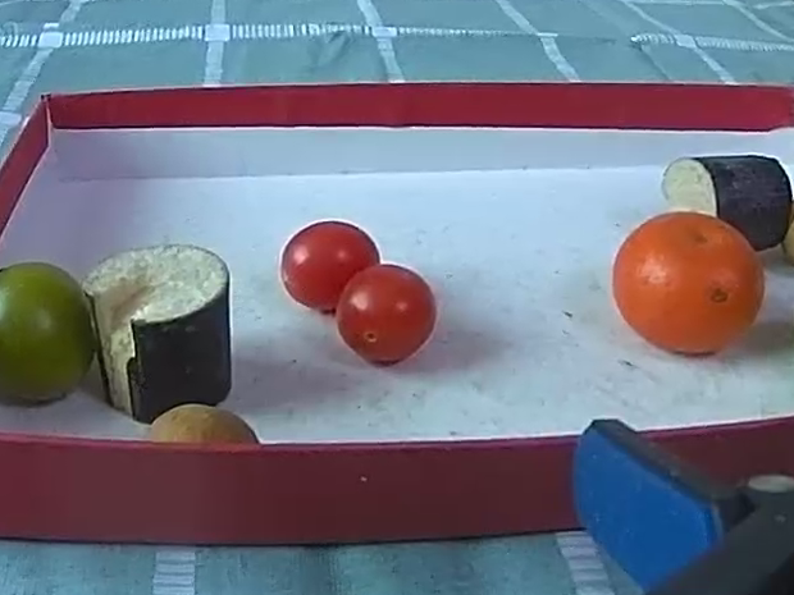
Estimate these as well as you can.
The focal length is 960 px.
Question: Say the orange fruit seen at 684,278 is blown rightward. Does it drift toward the edge or the middle of the image?
Options: the edge | the middle
Answer: the edge

Question: If a person looks straight into the lens, is the orange fruit seen at 684,278 on their left side relative to the red cherry tomato seen at 386,312?
Options: yes | no
Answer: yes

